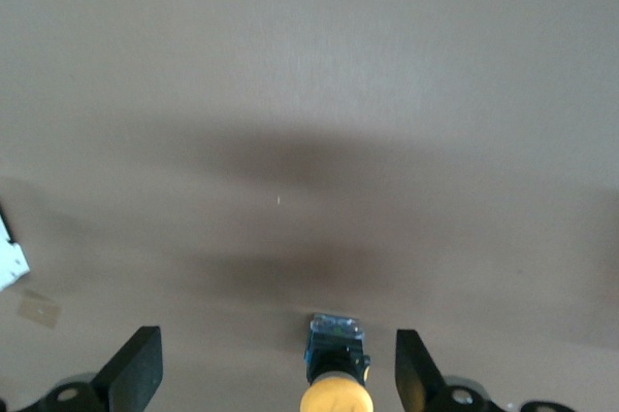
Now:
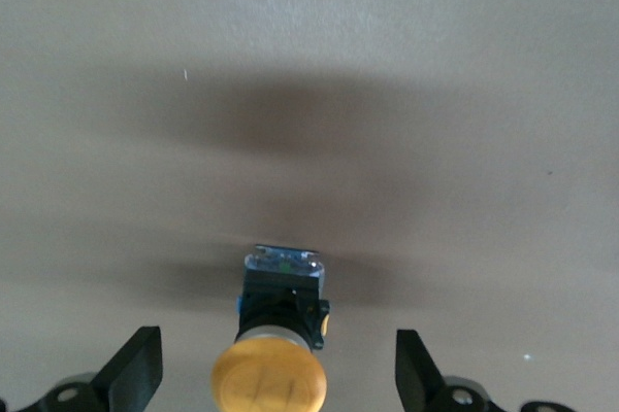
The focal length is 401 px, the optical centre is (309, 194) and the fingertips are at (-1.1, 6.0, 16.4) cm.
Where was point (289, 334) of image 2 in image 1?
[346, 375]
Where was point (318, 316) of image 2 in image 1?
[362, 366]
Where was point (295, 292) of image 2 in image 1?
[348, 349]
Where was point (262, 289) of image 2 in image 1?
[324, 347]
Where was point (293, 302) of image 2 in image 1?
[347, 356]
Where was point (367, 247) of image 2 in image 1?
[396, 318]
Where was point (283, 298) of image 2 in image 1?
[340, 353]
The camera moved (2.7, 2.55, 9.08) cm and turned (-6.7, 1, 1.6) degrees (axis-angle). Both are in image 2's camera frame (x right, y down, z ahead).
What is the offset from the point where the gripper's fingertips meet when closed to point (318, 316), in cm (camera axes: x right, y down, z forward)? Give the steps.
Same point in image 1: (362, 366)
Lens distortion: small
With the camera's turn undone = (362, 366) rotated by (6.7, -1, -1.6) degrees = (357, 311)
Parallax in x = 357 - 318 = 39 px
Pixels from centre = 357 - 309 = 48 px
Depth = (focal length × move right - pixels from centre × move ahead) / parallax = (401 × 2.7 - 48 × 9.08) / 39 = (1082.7 - 435.84) / 39 = 646.86 / 39 = 16.6 cm
Right of the camera = (x - centre x) × depth / focal length = (318 - 309) × 16.6 / 401 = 0.4 cm
Down from the camera = (y - centre y) × depth / focal length = (316 - 194) × 16.6 / 401 = 5.1 cm
From the fingertips = (right, down, depth) - fingertips = (0.4, 5.1, 16.6) - (-1.1, 6.0, 16.4) = (1.5, -0.9, 0.2) cm
Between the fingers? yes
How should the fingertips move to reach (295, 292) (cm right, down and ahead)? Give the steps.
Same point in image 1: (348, 349)
Lens distortion: small
With the camera's turn undone = (348, 349) rotated by (6.7, -1, -1.6) degrees = (343, 296)
Parallax in x = 343 - 295 = 48 px
Pixels from centre = 343 - 309 = 34 px
Depth = (focal length × move right - pixels from centre × move ahead) / parallax = (401 × 2.7 - 34 × 9.08) / 48 = (1082.7 - 308.72) / 48 = 773.98 / 48 = 16.1 cm
Right of the camera = (x - centre x) × depth / focal length = (295 - 309) × 16.1 / 401 = -0.6 cm
Down from the camera = (y - centre y) × depth / focal length = (292 - 194) × 16.1 / 401 = 3.9 cm
From the fingertips = (right, down, depth) - fingertips = (-0.6, 3.9, 16.1) - (-1.1, 6.0, 16.4) = (0.5, -2.1, -0.3) cm
Between the fingers? no
